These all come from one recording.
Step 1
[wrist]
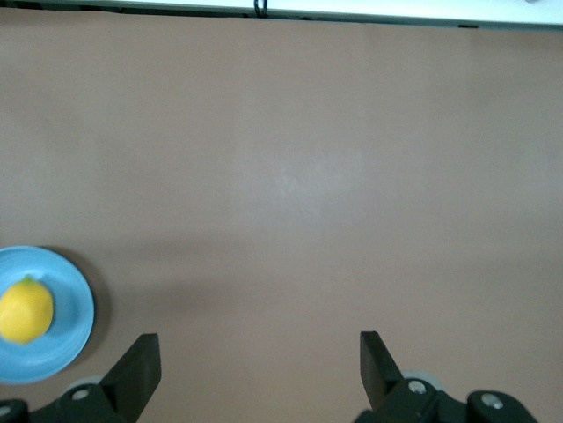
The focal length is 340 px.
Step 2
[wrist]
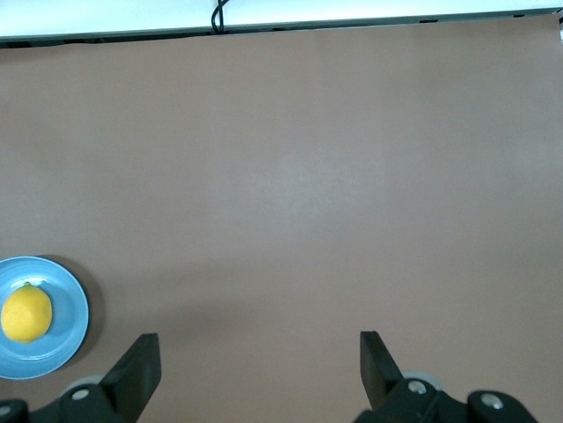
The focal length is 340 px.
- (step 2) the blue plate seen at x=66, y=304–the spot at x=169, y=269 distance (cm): 17.8
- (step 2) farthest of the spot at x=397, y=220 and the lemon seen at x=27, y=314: spot at x=397, y=220
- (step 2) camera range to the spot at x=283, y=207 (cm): 61.8
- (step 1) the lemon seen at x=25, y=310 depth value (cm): 46.0
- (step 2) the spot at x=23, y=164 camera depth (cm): 58.6
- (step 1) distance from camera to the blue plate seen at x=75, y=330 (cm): 51.3
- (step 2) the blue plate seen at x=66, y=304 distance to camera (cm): 57.3
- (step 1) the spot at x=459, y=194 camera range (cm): 59.4
